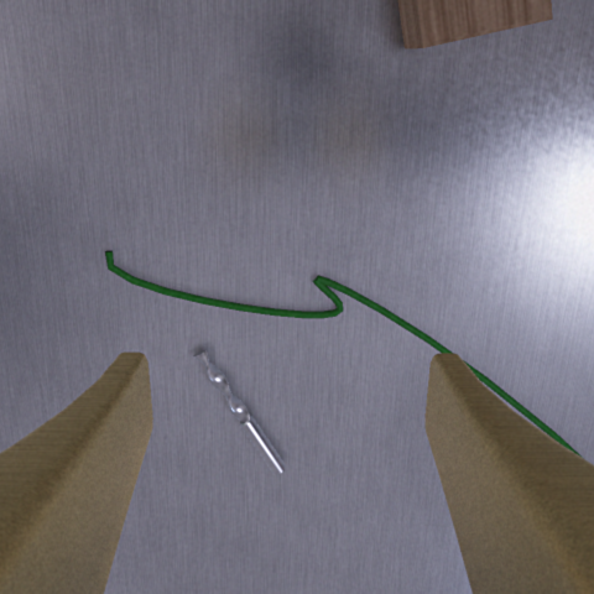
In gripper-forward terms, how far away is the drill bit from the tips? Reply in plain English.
Counting only the direction the gripper points, the drill bit is ahead of the jaw tips by 14.0 cm.
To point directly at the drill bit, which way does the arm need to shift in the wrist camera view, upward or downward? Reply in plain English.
For pointing at the drill bit, the required shift in the wrist image is down.
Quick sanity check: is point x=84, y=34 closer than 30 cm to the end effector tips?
Yes.
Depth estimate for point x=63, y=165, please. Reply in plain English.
The estimated depth of point x=63, y=165 from the camera is 24.6 cm.
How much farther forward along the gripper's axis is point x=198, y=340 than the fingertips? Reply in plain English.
Along where the gripper points, the separation between its tips and point x=198, y=340 is 14.6 cm.
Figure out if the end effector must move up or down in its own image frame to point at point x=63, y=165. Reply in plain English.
In the camera picture, the jaws need to travel toward point x=63, y=165 by going up.
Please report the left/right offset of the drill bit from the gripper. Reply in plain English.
With respect to the gripper tips, the lateral displacement of the drill bit is 2.1 cm to the left.
